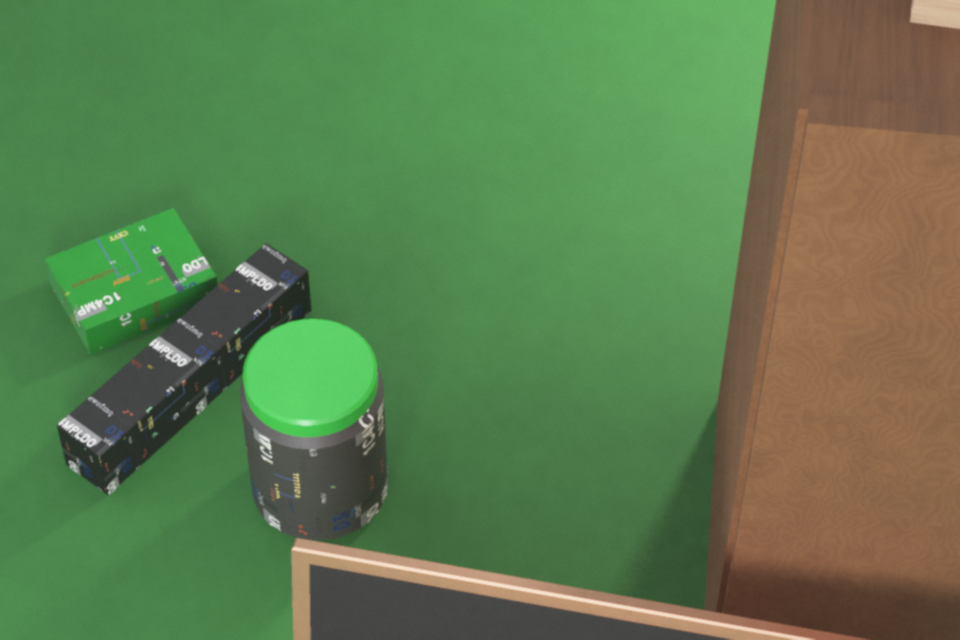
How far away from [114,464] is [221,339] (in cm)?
10.2

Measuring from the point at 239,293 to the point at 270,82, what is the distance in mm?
229

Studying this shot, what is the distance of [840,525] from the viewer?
109.3 cm

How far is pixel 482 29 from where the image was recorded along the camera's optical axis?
161.9 centimetres

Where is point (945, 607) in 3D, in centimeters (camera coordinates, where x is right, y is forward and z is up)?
(23.4, 113.9, -14.4)

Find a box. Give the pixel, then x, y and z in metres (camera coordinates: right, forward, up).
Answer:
(182, 369), at (-0.180, 1.373, -0.030)

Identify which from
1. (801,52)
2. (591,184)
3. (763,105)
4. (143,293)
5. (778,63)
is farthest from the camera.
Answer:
(591,184)

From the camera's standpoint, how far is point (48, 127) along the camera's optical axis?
5.107 feet

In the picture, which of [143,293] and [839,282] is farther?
[143,293]

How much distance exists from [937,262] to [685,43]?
69.7 cm

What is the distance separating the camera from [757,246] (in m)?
1.104

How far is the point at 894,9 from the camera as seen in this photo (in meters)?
0.924

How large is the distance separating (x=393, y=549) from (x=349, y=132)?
34.1 centimetres

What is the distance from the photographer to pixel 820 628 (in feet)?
3.831

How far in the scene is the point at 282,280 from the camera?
1417mm

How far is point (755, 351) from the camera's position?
1.035 meters

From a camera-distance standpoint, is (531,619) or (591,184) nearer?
(531,619)

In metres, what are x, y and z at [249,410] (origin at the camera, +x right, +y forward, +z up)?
(-0.130, 1.280, -0.051)
